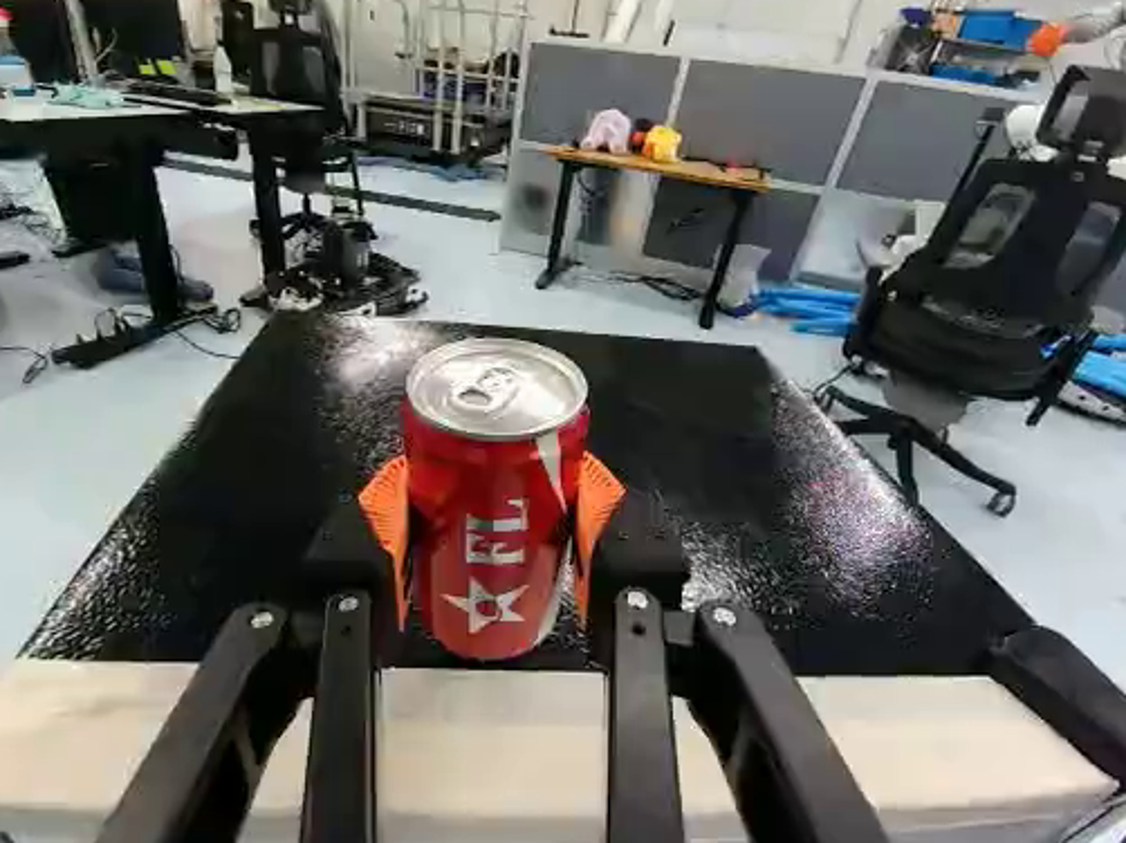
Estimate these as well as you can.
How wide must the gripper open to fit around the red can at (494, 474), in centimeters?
5.2 cm
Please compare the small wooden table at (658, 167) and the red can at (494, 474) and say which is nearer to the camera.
The red can
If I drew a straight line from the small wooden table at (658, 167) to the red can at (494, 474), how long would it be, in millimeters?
2569 mm
